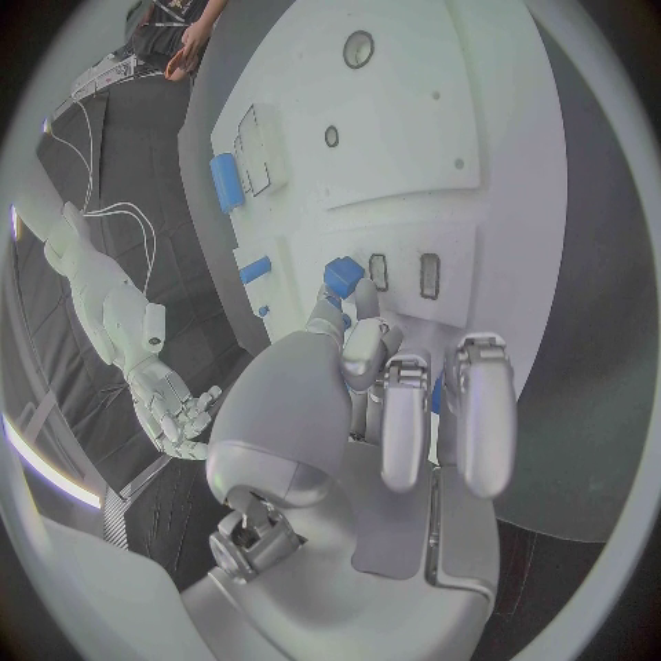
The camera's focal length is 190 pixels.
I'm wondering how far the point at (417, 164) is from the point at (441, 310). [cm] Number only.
7.1
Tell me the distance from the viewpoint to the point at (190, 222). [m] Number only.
0.814
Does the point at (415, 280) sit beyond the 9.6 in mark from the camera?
No
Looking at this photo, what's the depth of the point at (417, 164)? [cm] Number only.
8.0
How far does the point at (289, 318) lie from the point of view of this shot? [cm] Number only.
25.0
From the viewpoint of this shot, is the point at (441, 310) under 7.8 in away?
Yes
